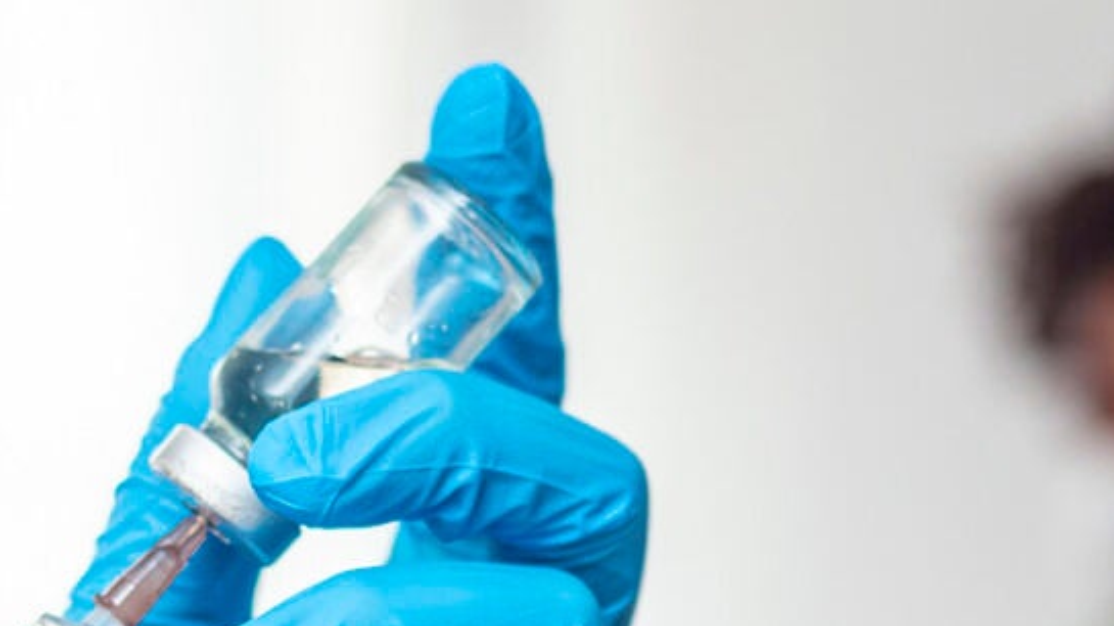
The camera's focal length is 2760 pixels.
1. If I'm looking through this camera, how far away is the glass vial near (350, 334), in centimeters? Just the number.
33.1
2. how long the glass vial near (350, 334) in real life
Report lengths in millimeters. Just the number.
49
